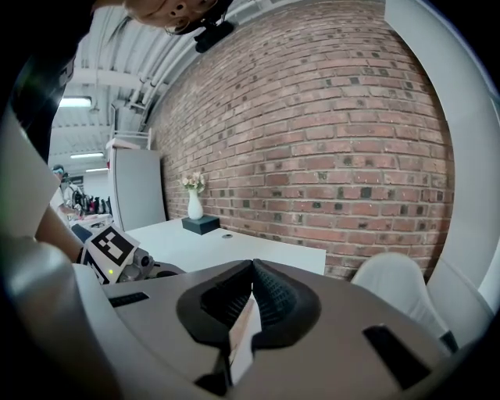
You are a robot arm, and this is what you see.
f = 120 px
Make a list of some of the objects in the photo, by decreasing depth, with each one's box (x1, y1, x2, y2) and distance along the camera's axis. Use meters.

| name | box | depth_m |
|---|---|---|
| white vase | [188, 189, 203, 220] | 0.761 |
| dark teal box | [182, 216, 220, 235] | 0.682 |

